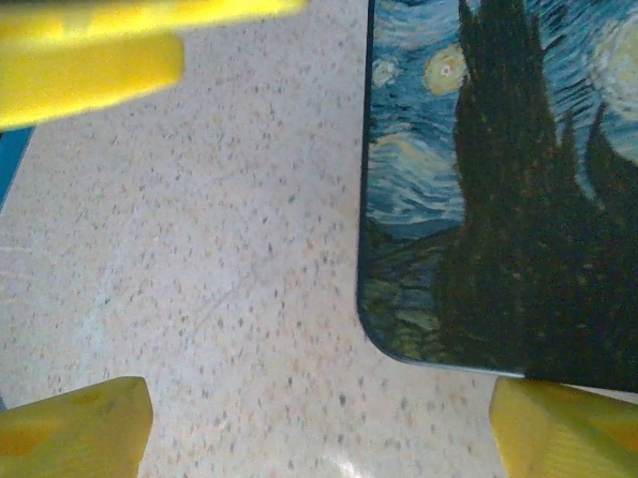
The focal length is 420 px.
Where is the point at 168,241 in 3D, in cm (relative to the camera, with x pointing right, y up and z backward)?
(-9.2, -0.2, -25.6)

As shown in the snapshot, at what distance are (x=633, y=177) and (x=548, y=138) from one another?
0.016m

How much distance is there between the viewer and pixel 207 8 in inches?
2.41

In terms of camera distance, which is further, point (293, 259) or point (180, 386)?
point (180, 386)

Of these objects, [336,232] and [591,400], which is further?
[336,232]

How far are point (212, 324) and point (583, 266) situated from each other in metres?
0.185

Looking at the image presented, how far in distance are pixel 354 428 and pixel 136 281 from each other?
0.554ft

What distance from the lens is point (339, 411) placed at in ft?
0.582

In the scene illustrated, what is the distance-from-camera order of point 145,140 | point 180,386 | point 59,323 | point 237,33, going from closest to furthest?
point 180,386
point 237,33
point 145,140
point 59,323

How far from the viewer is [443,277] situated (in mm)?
90

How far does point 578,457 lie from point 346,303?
0.124 meters

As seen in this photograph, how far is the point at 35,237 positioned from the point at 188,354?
0.713 ft

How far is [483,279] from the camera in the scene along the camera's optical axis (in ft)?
0.284

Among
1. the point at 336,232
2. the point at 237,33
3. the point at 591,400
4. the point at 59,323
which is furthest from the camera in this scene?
the point at 59,323

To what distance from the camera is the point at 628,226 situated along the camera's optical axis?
7.6 centimetres

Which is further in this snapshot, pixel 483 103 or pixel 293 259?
pixel 293 259

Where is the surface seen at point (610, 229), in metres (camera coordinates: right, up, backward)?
(0.054, 0.002, -0.078)

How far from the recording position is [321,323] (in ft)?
0.622

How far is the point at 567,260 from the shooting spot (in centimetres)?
8.0

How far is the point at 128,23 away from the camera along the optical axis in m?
0.060

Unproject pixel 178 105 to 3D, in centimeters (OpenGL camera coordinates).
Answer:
(-9.3, 8.8, -27.5)

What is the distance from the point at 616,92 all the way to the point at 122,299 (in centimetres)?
27.4

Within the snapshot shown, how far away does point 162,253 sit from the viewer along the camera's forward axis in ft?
0.844
